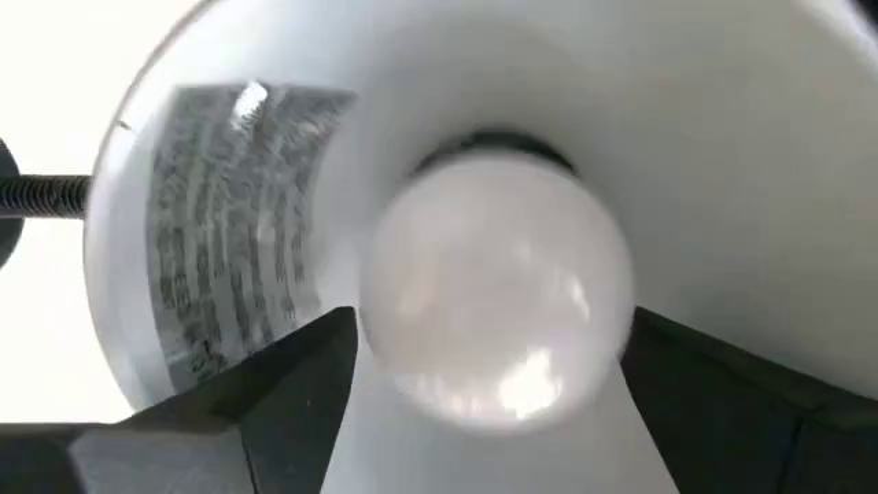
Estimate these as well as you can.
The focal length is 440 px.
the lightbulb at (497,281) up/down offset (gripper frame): up by 2.0cm
